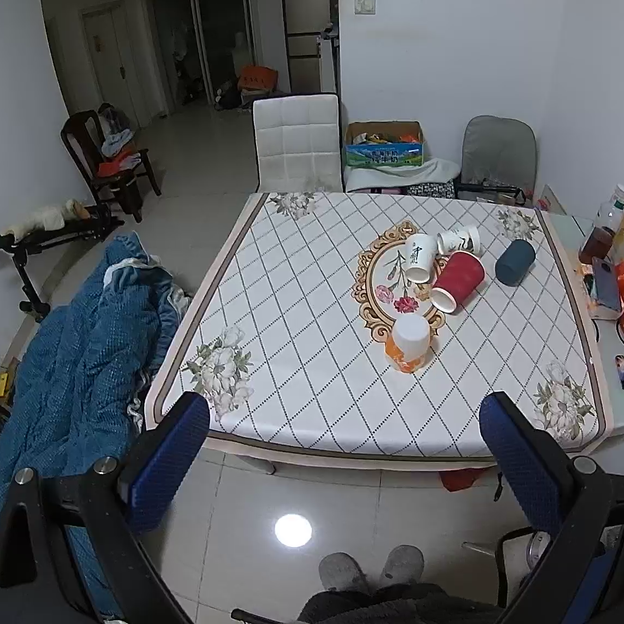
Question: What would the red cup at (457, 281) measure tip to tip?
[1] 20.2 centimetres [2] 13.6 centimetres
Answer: 2

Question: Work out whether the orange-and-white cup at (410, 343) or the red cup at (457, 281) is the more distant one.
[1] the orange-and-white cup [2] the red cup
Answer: 2

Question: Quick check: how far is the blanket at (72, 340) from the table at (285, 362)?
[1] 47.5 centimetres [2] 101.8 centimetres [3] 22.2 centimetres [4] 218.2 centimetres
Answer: 2

